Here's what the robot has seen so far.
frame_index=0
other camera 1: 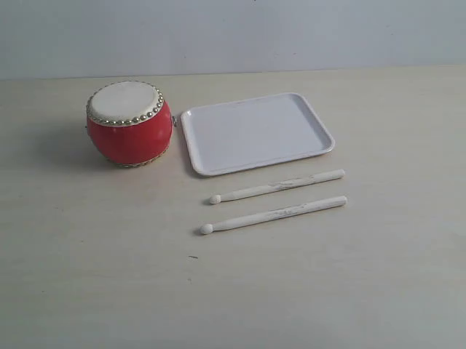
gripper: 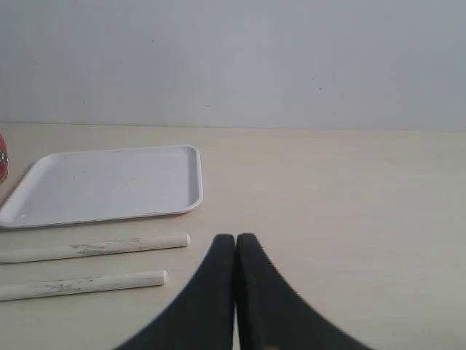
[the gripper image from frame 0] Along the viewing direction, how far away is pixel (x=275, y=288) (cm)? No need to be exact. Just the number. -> 8
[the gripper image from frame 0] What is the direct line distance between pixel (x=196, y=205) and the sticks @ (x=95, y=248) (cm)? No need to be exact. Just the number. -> 13
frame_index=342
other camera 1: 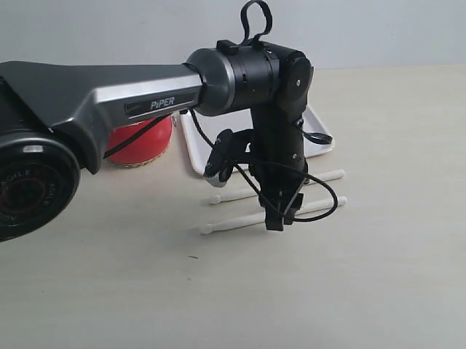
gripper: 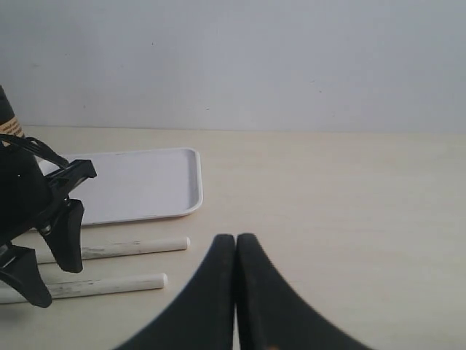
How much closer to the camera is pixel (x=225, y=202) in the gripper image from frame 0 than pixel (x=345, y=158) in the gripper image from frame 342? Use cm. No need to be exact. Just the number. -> 11
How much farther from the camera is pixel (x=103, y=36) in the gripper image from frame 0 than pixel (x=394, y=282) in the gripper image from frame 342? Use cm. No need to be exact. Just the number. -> 28
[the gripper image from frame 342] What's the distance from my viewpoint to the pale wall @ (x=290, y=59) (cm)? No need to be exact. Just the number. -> 63
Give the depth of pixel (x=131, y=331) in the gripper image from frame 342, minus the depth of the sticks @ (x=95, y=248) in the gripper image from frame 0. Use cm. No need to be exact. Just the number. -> -9
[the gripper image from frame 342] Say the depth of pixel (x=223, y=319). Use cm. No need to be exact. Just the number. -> 7
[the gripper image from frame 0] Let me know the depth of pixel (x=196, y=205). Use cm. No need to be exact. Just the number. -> 47
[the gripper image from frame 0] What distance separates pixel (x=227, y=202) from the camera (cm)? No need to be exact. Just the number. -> 49
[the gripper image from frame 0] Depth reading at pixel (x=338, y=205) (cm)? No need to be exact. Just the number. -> 48
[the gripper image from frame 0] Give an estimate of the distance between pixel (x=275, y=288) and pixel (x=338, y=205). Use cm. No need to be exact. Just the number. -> 42
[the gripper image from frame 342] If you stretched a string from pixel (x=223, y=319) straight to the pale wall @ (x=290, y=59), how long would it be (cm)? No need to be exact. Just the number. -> 60
